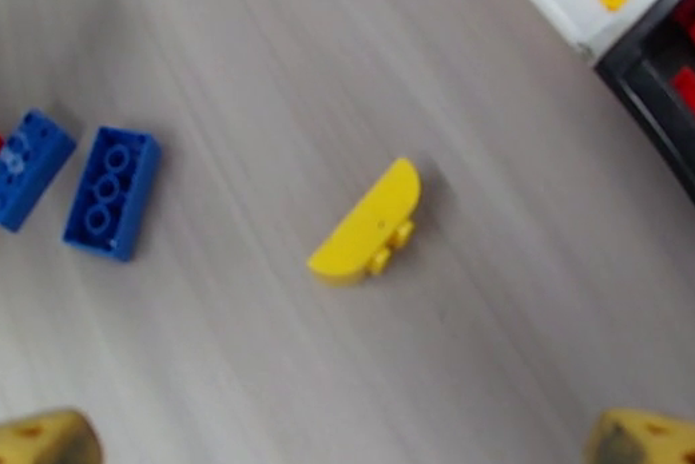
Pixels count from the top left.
If I exchange the positions of the curved yellow lego at (378, 226) and the blue lego at (122, 163), which way does the curved yellow lego at (378, 226) travel in this photo, right or left?
A. left
B. right
-> A
Suppose the curved yellow lego at (378, 226) is rotated so it points at the blue lego at (122, 163). Does it then point left or right in the camera's view?
A. left
B. right
-> A
